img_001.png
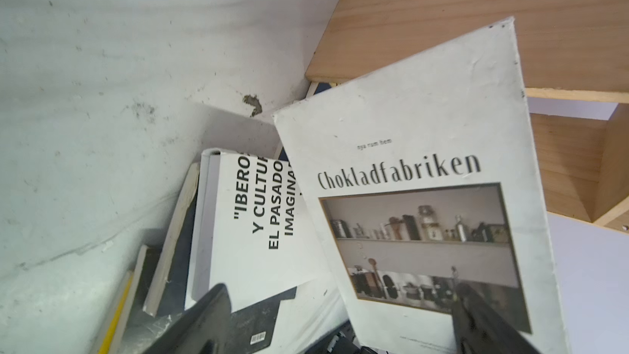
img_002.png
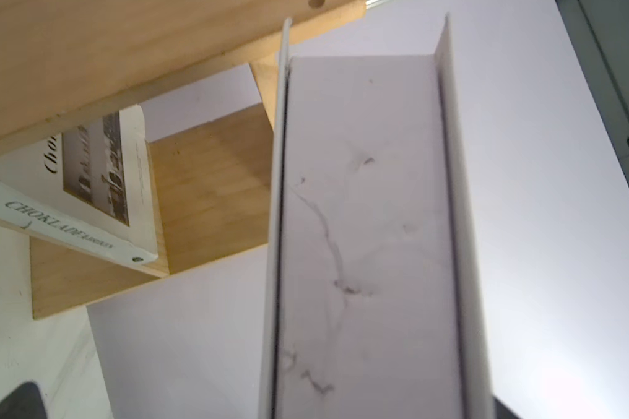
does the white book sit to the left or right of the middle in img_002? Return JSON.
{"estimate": "left"}
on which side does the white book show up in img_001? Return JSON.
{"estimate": "right"}
